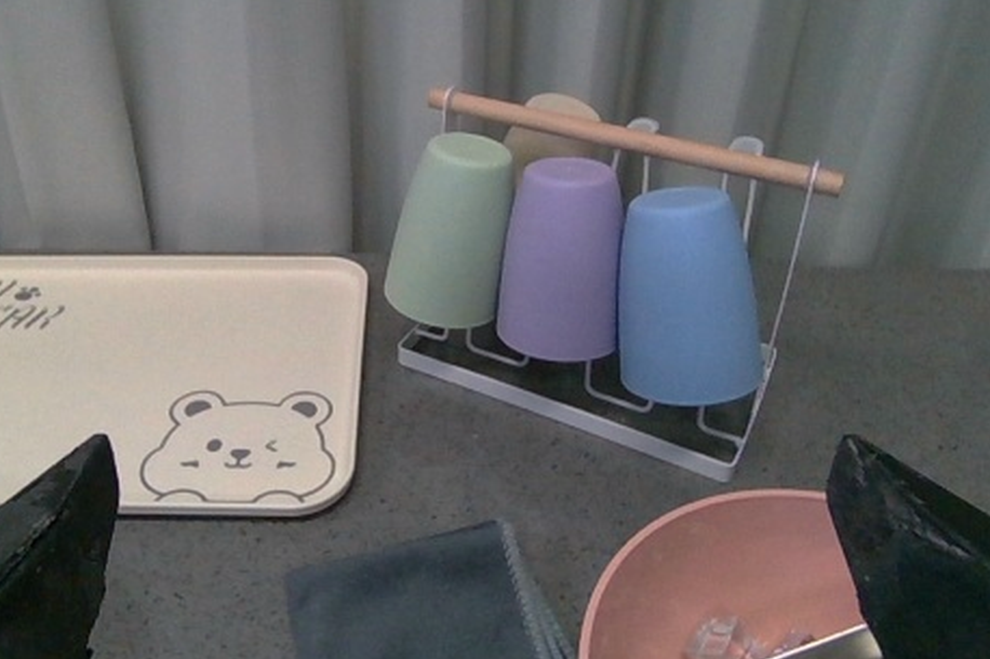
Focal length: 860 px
[request] What's the move from fingertips to the pink bowl located at column 712, row 567, per gripper axis? Measure in m.
[reply] right 0.133 / down 0.231 / forward 0.181
